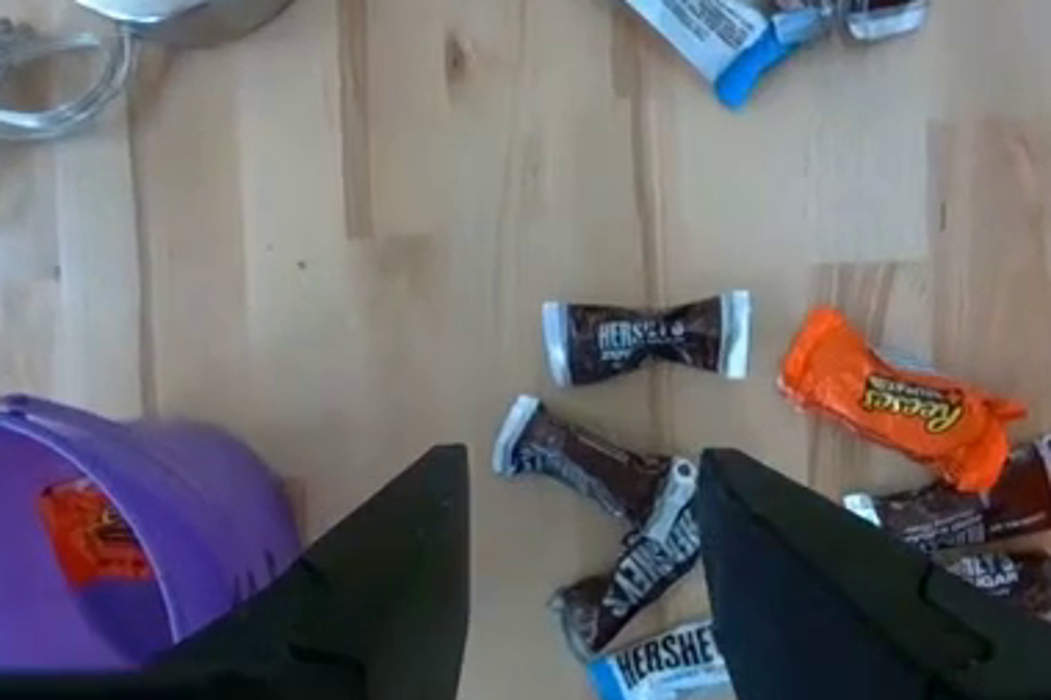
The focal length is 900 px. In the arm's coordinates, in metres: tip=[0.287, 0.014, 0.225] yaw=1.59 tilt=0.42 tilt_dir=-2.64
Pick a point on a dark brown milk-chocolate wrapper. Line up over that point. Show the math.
Dark brown milk-chocolate wrapper: at (604, 338)
Where the gripper would land: (661, 391)
Offset right in the picture ≈ -0.020 m
Offset up in the picture ≈ 0.019 m
Picture right, in the arm's axes = (cos(yaw), sin(yaw)) = (cos(1.59), sin(1.59)) = (-0.019, 1.000)
Picture up, in the arm's axes = (-sin(yaw), cos(yaw)) = (-1.000, -0.019)
Move = offset right * picture right + offset up * picture up = -0.020 * (-0.019, 1.000) + 0.019 * (-1.000, -0.019) = (-0.019, -0.020) m
Target = tip + move = (0.287, 0.014) + (-0.019, -0.020) = (0.268, -0.006) m
Length of the move = sqrt((-0.019)^2 + (-0.020)^2) = 0.028 m
Lined up already (within 0.02 m)? 0.028 >= 0.02, so no
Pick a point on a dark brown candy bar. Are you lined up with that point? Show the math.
Dark brown candy bar: at (549, 446)
Where the gripper would land: (661, 391)
Offset right in the picture ≈ -0.041 m
Offset up in the picture ≈ -0.020 m
Picture right, in the arm's axes = (cos(yaw), sin(yaw)) = (cos(1.59), sin(1.59)) = (-0.019, 1.000)
Picture up, in the arm's axes = (-sin(yaw), cos(yaw)) = (-1.000, -0.019)
Move = offset right * picture right + offset up * picture up = -0.041 * (-0.019, 1.000) + (-0.020) * (-1.000, -0.019) = (0.021, -0.041) m
Target = tip + move = (0.287, 0.014) + (0.021, -0.041) = (0.308, -0.027) m
Length of the move = sqrt(0.021^2 + (-0.041)^2) = 0.046 m
Lined up (within 0.02 m)? 0.046 >= 0.02, so no
